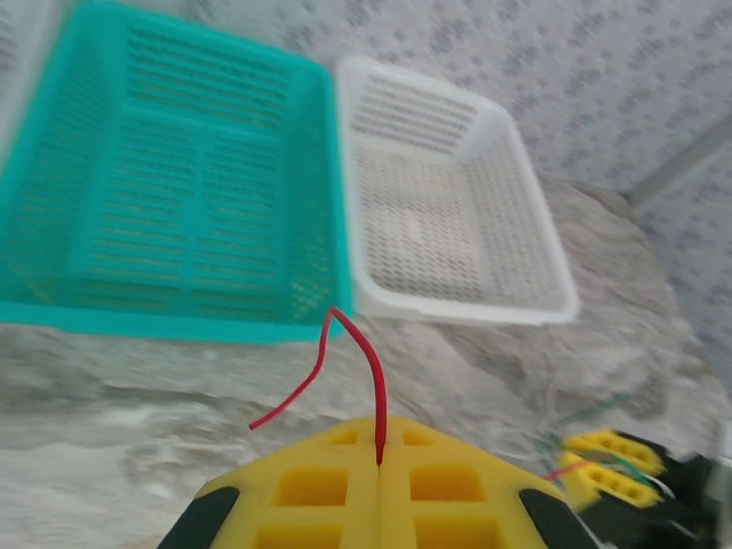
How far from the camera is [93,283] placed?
399 mm

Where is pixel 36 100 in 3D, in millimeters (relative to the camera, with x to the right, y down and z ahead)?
(-267, -139, 352)

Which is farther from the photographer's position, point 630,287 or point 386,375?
point 630,287

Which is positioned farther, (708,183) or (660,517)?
(708,183)

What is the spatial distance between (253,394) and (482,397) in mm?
252

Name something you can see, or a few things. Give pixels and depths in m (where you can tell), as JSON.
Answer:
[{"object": "bench", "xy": [102, 378], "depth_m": 0.367}, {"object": "red cable", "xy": [378, 405]}]

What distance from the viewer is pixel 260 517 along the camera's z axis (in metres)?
0.06

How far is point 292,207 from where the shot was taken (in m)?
0.51

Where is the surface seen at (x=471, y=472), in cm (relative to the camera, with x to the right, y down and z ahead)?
(1.6, 3.1, 6.9)

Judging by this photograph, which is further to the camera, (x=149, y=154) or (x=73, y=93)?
(x=149, y=154)

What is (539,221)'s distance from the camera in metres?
0.54

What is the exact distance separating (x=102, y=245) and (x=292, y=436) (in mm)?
252

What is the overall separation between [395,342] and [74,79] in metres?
0.40

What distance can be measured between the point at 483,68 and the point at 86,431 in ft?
2.00

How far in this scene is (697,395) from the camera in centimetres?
64.9

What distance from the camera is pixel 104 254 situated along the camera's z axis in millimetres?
416

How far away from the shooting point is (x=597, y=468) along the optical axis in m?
0.33

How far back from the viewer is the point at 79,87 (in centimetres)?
41.4
